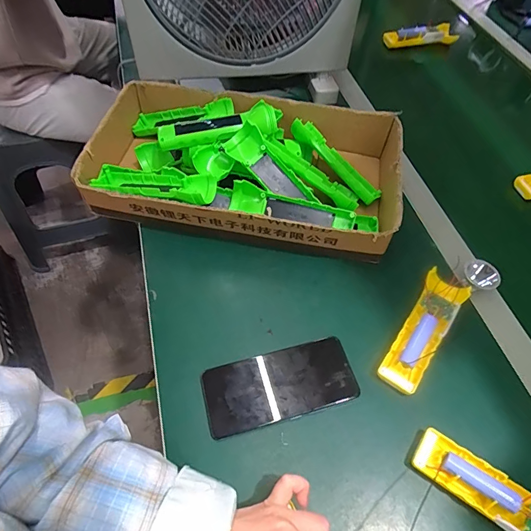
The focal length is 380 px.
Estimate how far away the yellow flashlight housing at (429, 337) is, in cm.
44.6
